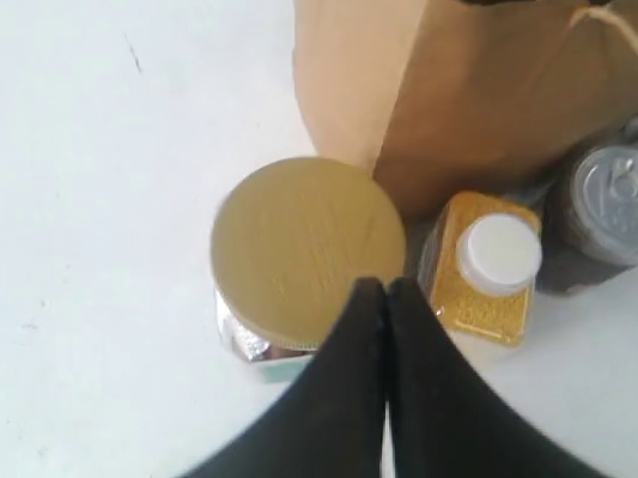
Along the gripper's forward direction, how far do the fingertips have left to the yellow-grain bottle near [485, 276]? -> 14.9 cm.
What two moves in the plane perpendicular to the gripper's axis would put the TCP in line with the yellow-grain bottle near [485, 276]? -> 5.1 cm right and 8.0 cm down.
